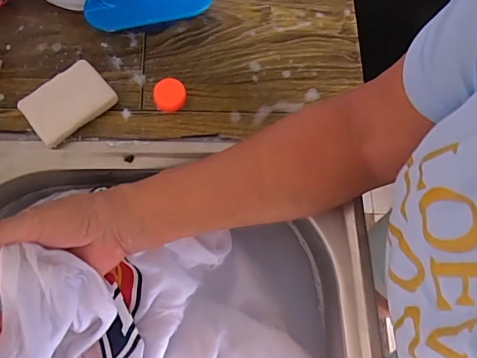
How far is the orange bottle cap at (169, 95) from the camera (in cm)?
41.3
